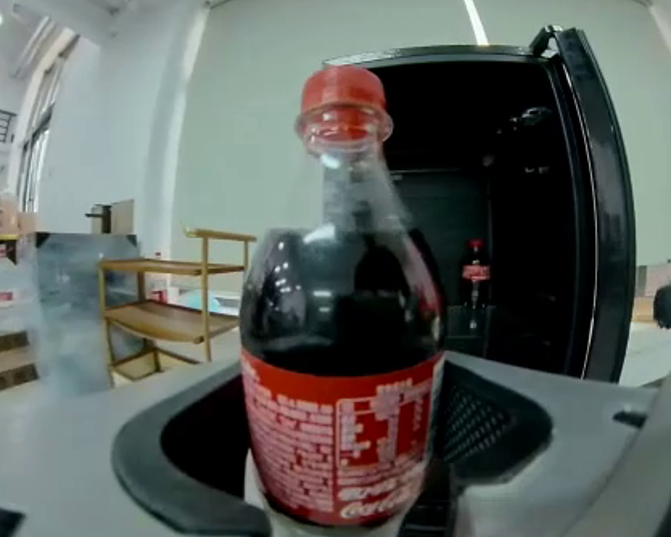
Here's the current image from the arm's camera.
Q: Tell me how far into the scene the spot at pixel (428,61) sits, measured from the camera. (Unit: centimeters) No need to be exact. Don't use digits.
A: Twenty-seven centimetres.
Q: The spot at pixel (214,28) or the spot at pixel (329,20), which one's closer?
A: The spot at pixel (329,20).
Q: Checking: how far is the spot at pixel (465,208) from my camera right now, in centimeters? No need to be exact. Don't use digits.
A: Fifty-six centimetres.
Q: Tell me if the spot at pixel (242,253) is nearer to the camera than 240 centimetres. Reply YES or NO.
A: YES.
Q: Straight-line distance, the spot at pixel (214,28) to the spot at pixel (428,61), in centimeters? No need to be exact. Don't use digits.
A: One hundred ninety-one centimetres.
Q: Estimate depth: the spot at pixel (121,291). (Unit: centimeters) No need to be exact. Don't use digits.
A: One hundred centimetres.
